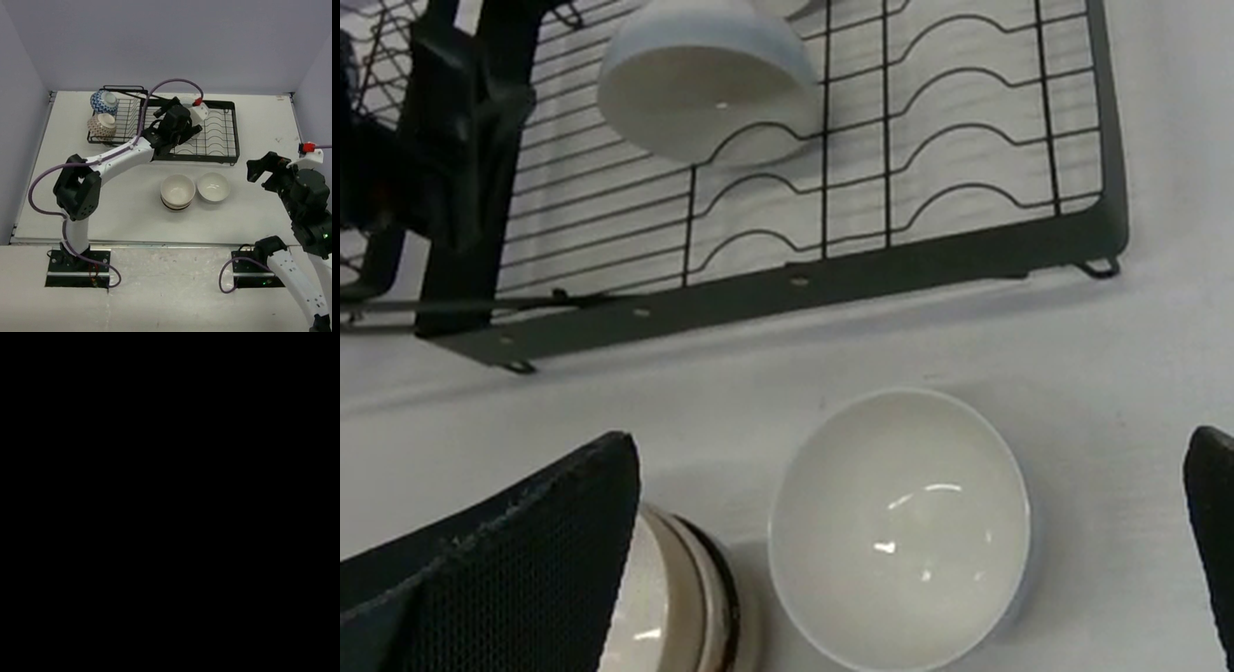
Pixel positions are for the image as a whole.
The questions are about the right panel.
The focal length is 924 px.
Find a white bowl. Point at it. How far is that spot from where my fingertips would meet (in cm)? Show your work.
Where the fingertips would meet: at (911, 435), depth ~ 14.9 cm
White bowl: at (902, 532), depth ~ 44.2 cm
Ahead = object depth - fingertip depth = 44.2 - 14.9 = 29.3 cm
Right of the fingertips ~ -0.7 cm
Down from the fingertips ~ 8.2 cm
Total distance = sqrt(ahead**2 + right**2 + down**2) = sqrt(29.3**2 + (-0.7)**2 + 8.2**2) = 30.4 cm
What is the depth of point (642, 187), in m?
0.59
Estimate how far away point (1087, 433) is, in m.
0.42
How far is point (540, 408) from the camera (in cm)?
56.6
